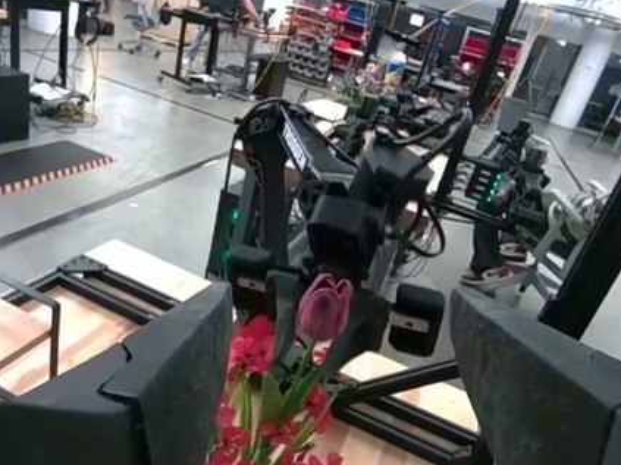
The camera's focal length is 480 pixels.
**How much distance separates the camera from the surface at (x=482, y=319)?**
~0.093 metres

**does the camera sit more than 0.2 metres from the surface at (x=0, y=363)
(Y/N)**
Y

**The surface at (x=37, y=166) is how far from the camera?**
~3.039 metres

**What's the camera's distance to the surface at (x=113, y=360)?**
~0.069 metres

